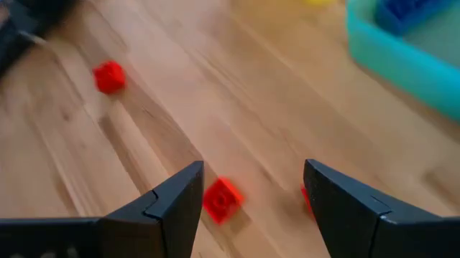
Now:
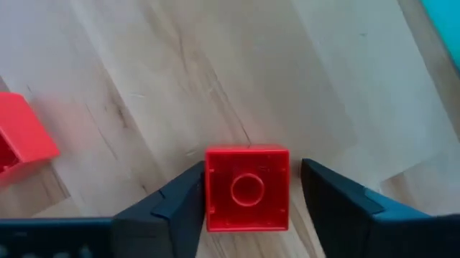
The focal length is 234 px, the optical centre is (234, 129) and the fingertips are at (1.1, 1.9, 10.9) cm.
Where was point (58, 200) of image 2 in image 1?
[247, 225]
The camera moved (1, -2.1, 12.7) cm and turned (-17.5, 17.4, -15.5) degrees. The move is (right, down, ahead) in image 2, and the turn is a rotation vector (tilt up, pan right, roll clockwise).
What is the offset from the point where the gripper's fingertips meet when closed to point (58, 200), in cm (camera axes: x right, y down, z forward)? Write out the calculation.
Same point in image 1: (247, 225)
Lens distortion: small
Without the rotation = (247, 225) rotated by (17.5, -17.4, 15.5) degrees = (160, 142)
Parallax in x = 160 − 58 = 102 px
Pixels from centre = 160 − 234 = -74 px
Depth = (focal length × move right − pixels from centre × move ahead) / parallax = (234 × 1 − (-74) × 12.7) / 102 = (234 − (-939.8)) / 102 = 1173.8 / 102 = 11.5 cm
Right of the camera ≈ -8.8 cm
Down from the camera ≈ 3.5 cm
Offset = (right, down, depth) − fingertips = (-8.8, 3.5, 11.5) − (1.1, 1.9, 10.9) = (-9.9, 1.6, 0.6) cm
Between the fingers? no
